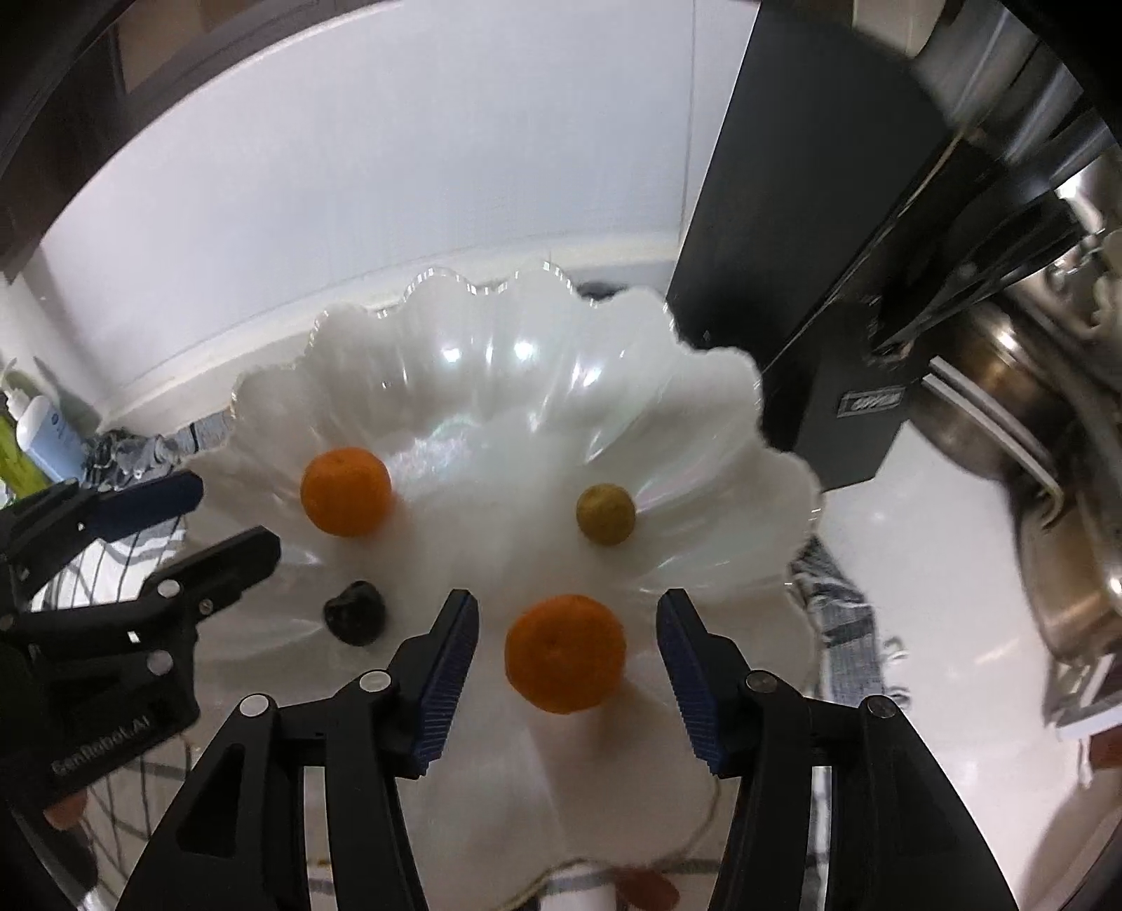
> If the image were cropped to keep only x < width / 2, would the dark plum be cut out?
no
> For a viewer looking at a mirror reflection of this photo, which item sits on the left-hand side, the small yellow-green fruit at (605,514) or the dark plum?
the small yellow-green fruit
